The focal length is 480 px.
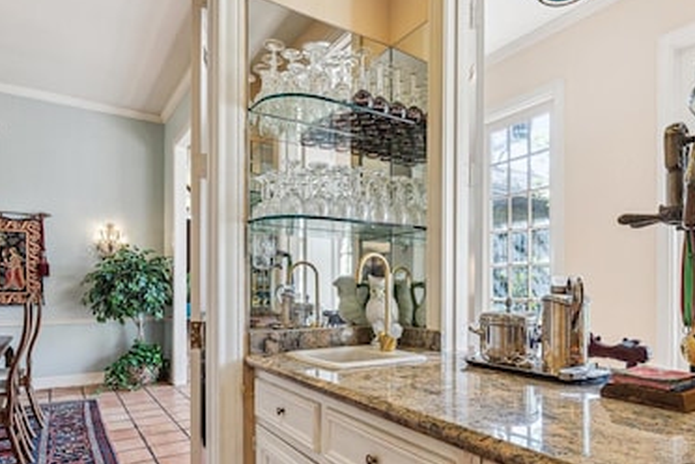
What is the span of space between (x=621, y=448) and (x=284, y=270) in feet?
4.68

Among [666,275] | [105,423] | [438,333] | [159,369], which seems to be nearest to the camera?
[438,333]

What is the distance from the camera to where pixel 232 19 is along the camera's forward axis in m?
1.79

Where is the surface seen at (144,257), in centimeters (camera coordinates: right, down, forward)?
(-220, 32, 548)

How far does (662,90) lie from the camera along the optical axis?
260cm

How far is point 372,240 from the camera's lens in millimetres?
2066

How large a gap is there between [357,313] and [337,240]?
32 centimetres

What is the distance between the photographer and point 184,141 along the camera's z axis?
539 cm

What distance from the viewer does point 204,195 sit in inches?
69.9

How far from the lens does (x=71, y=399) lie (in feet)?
15.2

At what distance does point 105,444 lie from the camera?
332cm

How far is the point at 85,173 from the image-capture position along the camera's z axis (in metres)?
5.62

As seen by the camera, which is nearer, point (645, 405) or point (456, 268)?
point (645, 405)

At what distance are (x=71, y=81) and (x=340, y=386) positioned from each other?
5.17 metres

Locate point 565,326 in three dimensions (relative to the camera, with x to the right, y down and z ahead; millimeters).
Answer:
(601, 262, 1247)

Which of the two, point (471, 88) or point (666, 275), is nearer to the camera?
point (471, 88)

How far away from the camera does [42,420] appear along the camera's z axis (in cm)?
367

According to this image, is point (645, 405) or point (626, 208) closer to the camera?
point (645, 405)

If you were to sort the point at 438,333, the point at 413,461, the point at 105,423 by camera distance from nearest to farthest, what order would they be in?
the point at 413,461 → the point at 438,333 → the point at 105,423

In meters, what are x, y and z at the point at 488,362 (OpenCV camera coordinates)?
(0.43, 0.39, 1.37)

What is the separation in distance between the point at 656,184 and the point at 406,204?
63.9 inches

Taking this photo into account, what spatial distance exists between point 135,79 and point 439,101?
4080mm

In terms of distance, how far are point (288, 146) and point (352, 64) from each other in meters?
0.43
